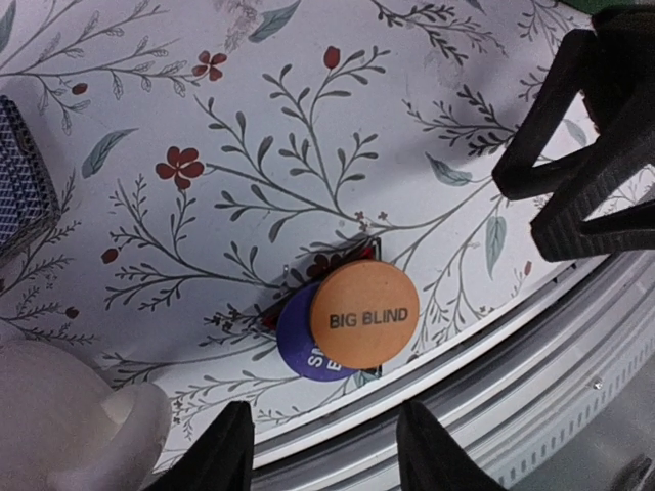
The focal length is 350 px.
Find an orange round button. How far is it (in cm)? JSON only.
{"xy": [364, 307], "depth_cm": 14.2}
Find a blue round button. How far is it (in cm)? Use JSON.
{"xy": [301, 353], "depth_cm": 14.2}
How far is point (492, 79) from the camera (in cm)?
16.0
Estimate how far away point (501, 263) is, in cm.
17.5
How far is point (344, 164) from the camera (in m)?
0.151
